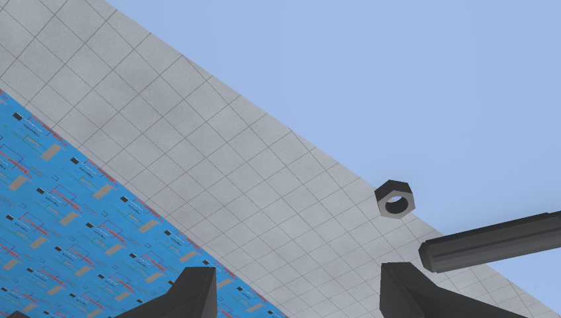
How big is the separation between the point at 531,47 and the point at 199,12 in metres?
0.125

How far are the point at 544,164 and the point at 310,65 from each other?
0.386 feet

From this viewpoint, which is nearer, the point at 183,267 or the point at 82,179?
the point at 82,179

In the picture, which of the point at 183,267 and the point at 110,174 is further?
the point at 183,267

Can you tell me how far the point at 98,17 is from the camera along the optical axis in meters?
0.134

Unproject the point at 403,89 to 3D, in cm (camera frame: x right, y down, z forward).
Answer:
(5.0, -2.8, 14.7)

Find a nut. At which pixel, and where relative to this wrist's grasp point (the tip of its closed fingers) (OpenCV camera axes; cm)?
(396, 206), offset (5.0, -2.0, 5.4)

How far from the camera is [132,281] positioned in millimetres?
1307

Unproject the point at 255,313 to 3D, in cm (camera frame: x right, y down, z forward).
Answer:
(-9.9, 59.8, 139.9)

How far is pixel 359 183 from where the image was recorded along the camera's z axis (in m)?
0.173

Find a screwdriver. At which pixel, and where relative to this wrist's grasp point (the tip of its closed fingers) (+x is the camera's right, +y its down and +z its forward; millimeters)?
[492, 243], offset (96, -2, 53)

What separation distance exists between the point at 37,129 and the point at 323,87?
42.04 inches

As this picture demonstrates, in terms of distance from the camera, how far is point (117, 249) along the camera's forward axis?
1.219m

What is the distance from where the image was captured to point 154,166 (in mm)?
169

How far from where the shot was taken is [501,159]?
16.4 cm

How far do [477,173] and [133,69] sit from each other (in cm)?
15.8

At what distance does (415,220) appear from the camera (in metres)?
0.185

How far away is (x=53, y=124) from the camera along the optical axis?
0.519 feet

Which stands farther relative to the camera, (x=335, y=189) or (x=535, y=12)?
(x=335, y=189)
